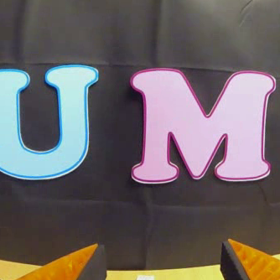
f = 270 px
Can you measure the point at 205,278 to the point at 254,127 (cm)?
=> ~48.4 centimeters.
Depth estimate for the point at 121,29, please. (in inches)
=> ~23.8 inches.
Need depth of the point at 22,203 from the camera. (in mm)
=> ~671 millimeters.
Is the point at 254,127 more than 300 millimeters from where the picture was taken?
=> Yes.
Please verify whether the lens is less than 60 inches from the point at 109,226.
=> Yes.
